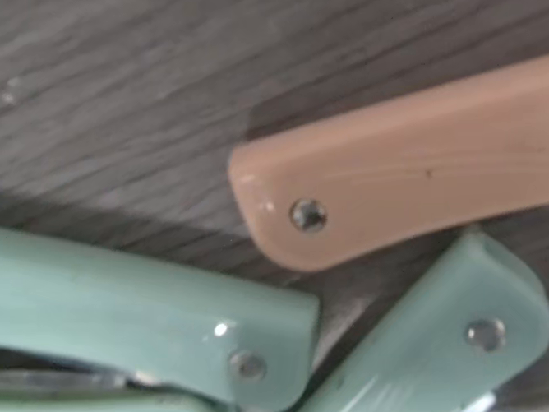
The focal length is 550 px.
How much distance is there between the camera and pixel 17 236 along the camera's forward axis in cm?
11.1

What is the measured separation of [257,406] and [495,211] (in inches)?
2.25

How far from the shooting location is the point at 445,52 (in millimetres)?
78

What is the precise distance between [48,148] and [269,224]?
0.041 m

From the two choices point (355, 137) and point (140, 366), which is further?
point (140, 366)

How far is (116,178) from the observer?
0.104 metres

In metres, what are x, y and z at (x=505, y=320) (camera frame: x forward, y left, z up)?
(0.088, -0.039, -0.018)

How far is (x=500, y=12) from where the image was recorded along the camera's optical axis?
2.89 inches

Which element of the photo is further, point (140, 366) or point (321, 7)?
point (140, 366)

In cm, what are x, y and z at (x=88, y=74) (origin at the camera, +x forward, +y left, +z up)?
(9.6, 2.9, 2.1)

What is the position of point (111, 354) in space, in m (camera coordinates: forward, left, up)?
(0.111, 0.028, -0.025)

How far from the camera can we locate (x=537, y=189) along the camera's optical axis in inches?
3.00

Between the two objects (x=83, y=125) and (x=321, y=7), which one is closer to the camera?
(x=321, y=7)

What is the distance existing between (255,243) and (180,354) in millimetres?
23

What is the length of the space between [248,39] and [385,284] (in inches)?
1.80

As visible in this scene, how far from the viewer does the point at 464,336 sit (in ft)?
0.297

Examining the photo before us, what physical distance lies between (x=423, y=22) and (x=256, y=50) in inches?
1.03

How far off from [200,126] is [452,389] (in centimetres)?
6.0

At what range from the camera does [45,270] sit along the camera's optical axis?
0.352 ft

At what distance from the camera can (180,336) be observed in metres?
0.105

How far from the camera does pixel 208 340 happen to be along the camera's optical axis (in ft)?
0.342
